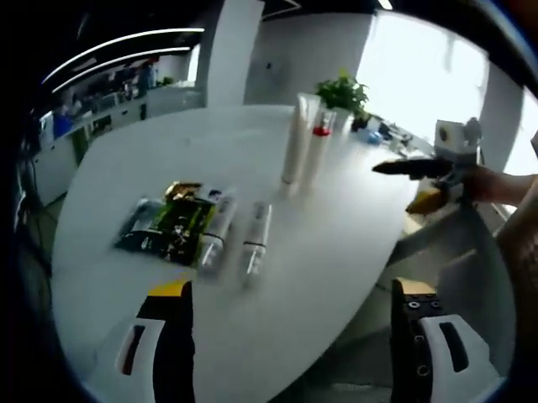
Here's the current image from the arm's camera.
Looking at the image, the white bottle seen at (255, 245) is positioned relative to the potted plant seen at (342, 94) in this vertical direction: down.
the white bottle seen at (255, 245) is the destination; in depth from the camera, the potted plant seen at (342, 94) goes closer
For the potted plant seen at (342, 94) to get to the white bottle seen at (255, 245), it must be dragged across the image to the left.
